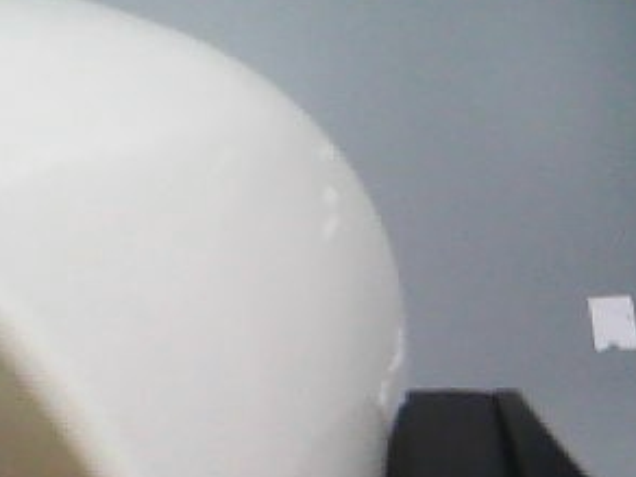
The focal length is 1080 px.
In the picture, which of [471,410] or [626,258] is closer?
[471,410]

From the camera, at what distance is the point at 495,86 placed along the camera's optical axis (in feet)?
4.778

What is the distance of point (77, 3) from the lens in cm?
11.5

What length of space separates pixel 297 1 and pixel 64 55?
5.225 feet

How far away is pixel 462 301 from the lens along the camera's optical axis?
1.255 m

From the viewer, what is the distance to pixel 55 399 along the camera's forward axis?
0.073m

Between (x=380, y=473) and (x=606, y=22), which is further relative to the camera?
(x=606, y=22)

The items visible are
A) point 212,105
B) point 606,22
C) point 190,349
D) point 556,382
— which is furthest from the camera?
point 606,22

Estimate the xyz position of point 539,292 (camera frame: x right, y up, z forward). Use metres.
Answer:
(0.255, -0.063, 1.241)

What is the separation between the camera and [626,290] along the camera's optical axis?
1.220 meters

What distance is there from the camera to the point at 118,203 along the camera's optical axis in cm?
8.6

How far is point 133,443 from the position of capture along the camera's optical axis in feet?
0.246

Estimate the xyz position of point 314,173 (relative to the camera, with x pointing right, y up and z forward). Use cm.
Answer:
(0.0, 0.7, 11.6)

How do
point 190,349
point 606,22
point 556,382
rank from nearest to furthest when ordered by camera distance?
point 190,349 < point 556,382 < point 606,22

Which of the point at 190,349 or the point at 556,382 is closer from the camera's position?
the point at 190,349

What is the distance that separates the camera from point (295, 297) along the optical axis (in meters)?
0.098

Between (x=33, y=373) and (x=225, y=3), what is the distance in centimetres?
165.6

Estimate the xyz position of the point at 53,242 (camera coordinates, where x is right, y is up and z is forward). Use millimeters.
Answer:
(-19, 0, 78)

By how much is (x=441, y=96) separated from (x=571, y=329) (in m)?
0.410

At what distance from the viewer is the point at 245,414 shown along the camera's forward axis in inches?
3.40

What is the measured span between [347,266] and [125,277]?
0.033 m
